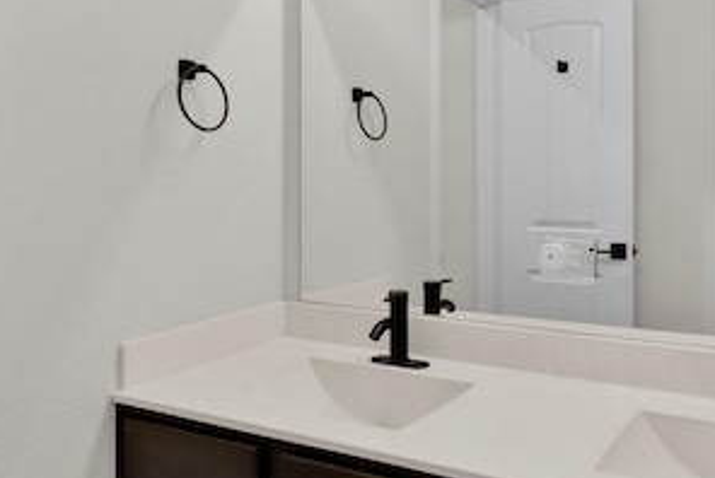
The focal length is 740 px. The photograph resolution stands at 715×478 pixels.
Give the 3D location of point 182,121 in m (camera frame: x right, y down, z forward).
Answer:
(-0.40, -0.28, 1.78)

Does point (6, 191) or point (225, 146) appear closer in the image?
point (6, 191)

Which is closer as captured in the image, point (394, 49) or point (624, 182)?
point (624, 182)

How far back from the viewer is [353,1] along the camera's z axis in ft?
6.53

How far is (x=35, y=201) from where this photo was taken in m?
1.51

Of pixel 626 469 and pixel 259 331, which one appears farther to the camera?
pixel 259 331

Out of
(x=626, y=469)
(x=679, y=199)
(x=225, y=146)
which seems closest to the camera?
(x=626, y=469)

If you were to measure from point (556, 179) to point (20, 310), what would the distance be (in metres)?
1.17

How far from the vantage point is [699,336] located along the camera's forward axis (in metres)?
1.53

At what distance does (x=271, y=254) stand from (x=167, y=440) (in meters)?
0.60

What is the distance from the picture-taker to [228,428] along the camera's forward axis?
4.94ft

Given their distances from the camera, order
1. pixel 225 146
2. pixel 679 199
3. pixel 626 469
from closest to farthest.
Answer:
pixel 626 469 → pixel 679 199 → pixel 225 146

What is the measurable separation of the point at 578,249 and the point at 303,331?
0.79 metres

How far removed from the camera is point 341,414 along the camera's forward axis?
5.89 feet

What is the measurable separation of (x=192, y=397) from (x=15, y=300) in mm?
393

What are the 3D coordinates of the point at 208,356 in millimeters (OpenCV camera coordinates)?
(-349, 277, 1877)

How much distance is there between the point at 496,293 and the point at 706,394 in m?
0.55

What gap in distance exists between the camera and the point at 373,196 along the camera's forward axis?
2.02 metres

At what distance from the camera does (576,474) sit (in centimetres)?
115

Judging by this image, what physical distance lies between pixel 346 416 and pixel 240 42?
3.18ft

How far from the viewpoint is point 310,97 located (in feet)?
6.71

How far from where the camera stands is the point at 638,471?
132 centimetres

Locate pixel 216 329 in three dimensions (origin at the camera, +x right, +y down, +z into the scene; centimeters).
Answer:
(-34, 22, 189)
